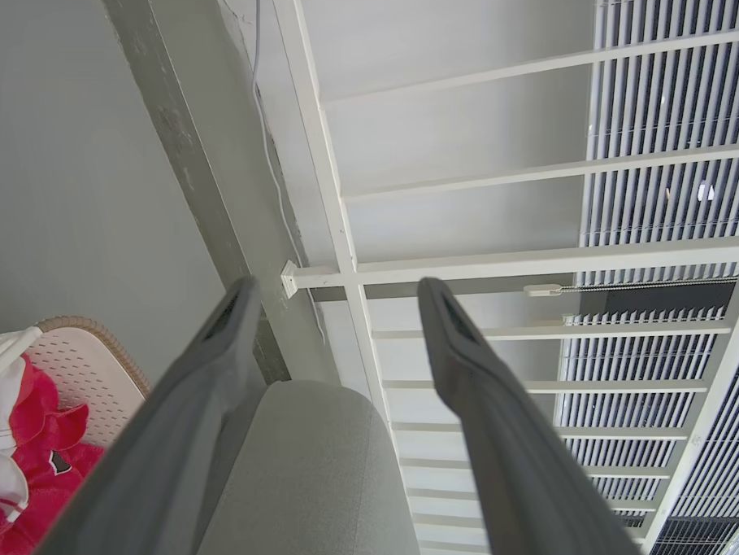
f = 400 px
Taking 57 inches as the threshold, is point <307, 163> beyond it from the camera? nope
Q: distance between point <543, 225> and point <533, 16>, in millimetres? approx. 483 millimetres
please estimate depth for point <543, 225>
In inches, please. approx. 42.2 inches
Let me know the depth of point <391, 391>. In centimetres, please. approx. 124.5 centimetres
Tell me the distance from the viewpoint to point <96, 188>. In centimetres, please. approx. 50.6 centimetres
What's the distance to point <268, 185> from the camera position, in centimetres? approx. 90.1 centimetres
